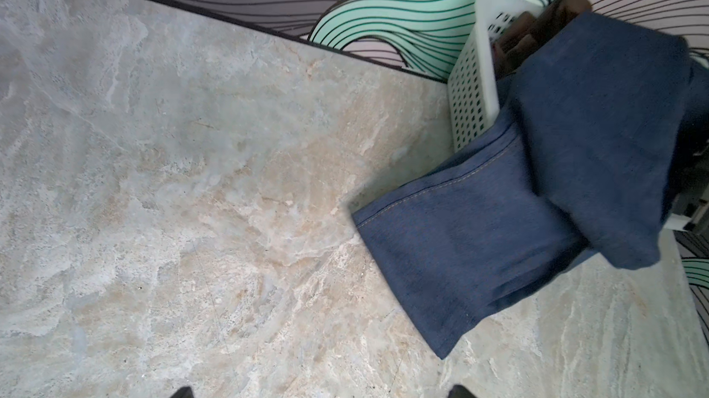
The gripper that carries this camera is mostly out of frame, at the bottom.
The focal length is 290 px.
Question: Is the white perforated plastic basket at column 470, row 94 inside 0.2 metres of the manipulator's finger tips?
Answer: nope

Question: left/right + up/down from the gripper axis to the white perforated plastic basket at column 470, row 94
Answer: right 0.183 metres, up 0.070 metres

